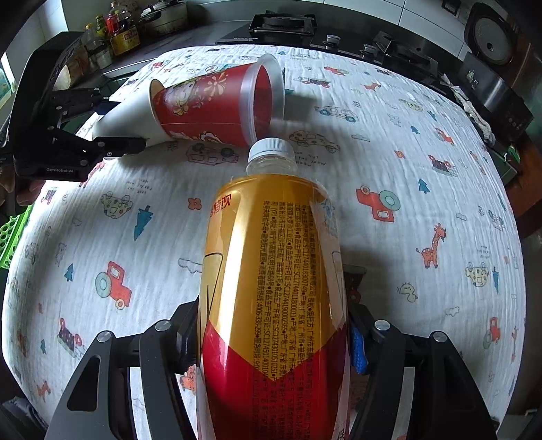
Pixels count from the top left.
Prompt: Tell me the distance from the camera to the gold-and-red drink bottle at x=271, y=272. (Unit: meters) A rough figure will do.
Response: 0.07

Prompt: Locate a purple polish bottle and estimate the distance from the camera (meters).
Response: Purple polish bottle not visible

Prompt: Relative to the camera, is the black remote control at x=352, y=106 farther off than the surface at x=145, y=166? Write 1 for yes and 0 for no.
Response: No black remote control visible

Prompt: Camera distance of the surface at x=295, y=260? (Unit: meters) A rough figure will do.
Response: 0.07

